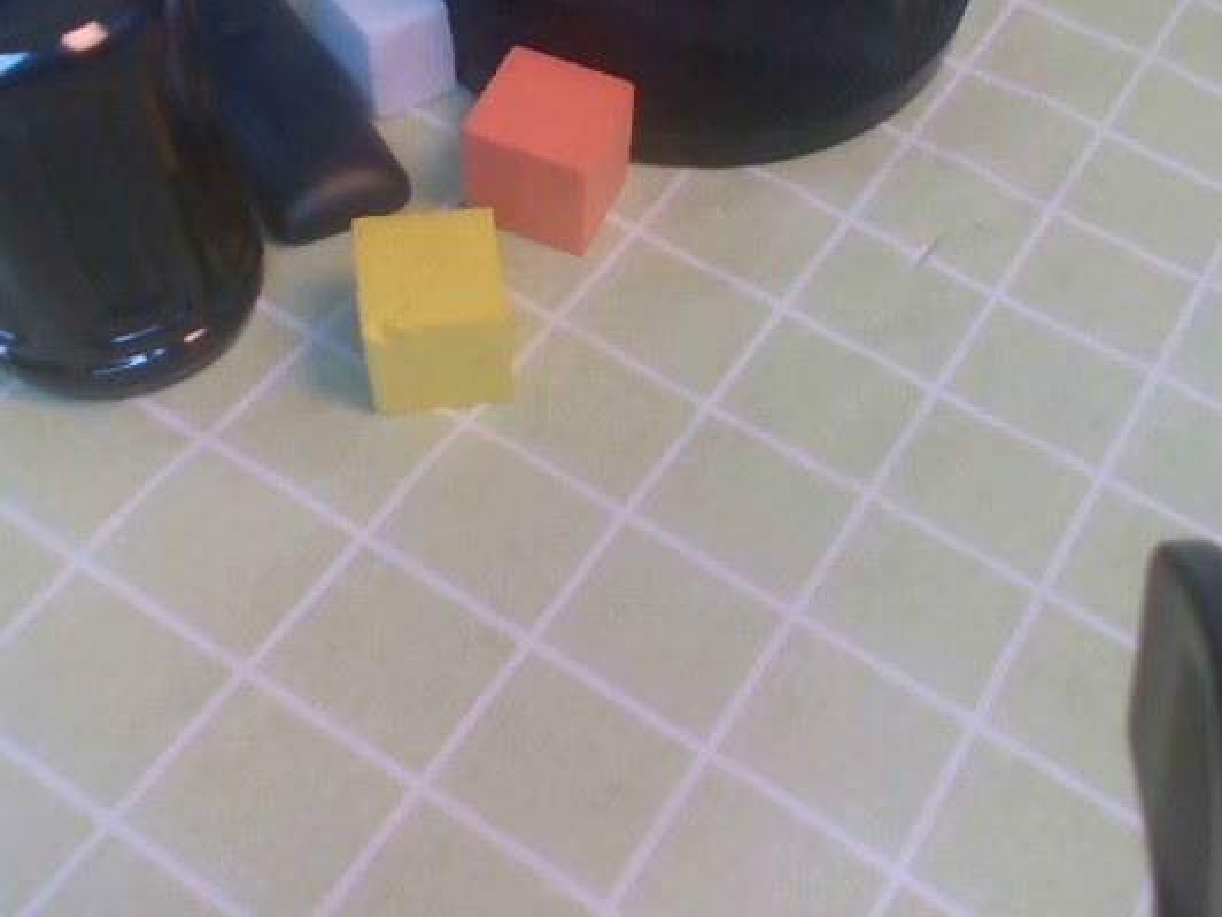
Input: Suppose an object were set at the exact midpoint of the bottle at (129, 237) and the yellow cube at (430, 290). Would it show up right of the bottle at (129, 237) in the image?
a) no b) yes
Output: b
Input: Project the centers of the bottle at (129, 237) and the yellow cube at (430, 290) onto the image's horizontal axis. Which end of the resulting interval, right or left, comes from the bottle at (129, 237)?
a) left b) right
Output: a
